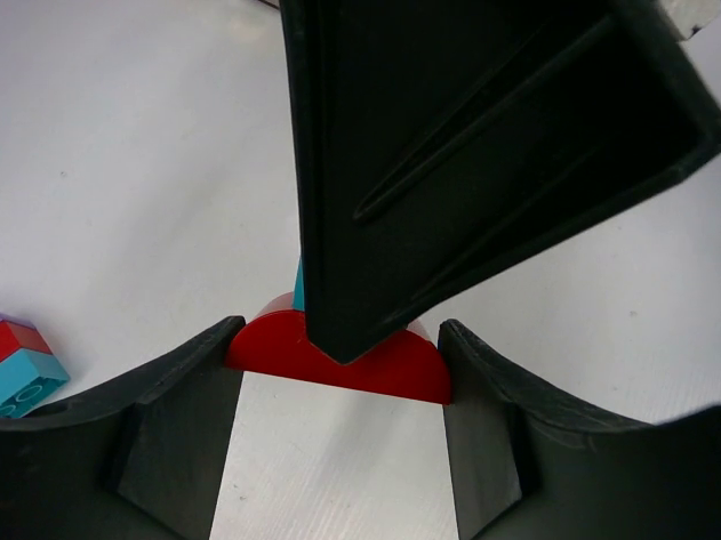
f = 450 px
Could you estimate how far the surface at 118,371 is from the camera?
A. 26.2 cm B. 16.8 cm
A. 26.2 cm
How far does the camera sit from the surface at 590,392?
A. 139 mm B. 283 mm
B. 283 mm
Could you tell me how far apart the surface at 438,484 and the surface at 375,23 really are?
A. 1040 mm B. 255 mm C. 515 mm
B. 255 mm
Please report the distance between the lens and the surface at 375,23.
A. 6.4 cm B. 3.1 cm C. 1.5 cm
A. 6.4 cm
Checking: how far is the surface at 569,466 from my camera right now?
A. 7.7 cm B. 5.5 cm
B. 5.5 cm
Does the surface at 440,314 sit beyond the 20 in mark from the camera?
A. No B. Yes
A. No
